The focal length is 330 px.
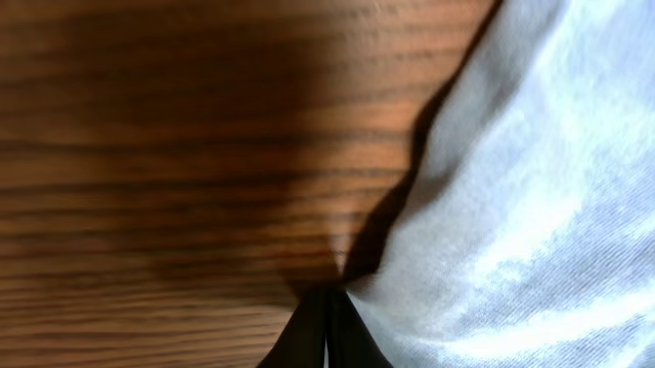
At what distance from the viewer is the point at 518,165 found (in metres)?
0.085

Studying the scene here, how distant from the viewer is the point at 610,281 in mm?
103

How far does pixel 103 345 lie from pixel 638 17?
0.163 meters

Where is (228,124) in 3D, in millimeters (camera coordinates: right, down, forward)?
(-23, -14, 77)

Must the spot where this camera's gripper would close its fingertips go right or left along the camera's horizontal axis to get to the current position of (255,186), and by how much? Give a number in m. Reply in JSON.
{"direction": "left", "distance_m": 0.017}

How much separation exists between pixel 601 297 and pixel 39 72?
0.162m

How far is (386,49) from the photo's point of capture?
2.95 inches

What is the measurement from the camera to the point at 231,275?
3.60 inches

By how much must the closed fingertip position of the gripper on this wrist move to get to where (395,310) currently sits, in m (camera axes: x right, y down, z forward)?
(0.021, 0.003, 0.002)

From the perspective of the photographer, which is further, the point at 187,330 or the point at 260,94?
the point at 187,330

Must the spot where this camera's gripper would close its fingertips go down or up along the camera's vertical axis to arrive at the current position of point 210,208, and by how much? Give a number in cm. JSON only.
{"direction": "up", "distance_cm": 2.8}

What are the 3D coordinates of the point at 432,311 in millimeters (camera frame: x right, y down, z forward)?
(31, 37, 98)

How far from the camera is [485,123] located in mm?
80

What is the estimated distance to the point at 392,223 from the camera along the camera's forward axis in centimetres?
9.2

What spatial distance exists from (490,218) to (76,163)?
103 millimetres

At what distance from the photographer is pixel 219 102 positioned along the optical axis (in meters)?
0.075

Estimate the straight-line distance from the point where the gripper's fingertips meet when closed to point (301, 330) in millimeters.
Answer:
29

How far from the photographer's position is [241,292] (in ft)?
0.308

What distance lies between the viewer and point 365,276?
0.317ft

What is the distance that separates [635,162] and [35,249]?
15.9 centimetres

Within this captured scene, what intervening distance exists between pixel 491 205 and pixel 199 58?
0.080 m

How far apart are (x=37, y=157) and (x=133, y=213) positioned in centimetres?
2.3

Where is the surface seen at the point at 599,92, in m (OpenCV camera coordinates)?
(0.067, -0.023, 0.082)

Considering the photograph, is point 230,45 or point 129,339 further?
point 129,339
